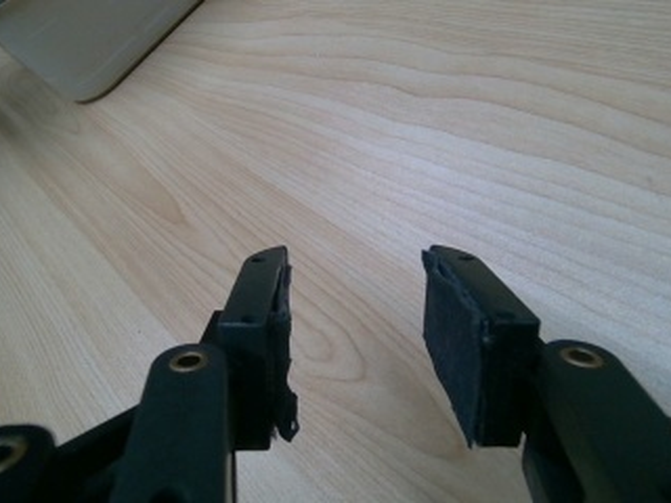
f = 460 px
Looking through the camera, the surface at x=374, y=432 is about 13.8 cm away.
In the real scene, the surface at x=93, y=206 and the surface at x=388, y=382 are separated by 19.6 cm, point to point.
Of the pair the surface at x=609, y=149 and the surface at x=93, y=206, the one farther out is the surface at x=93, y=206.
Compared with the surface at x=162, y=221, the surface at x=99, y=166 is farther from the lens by 4.5 cm.
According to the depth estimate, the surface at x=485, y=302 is 7.5 cm from the camera.
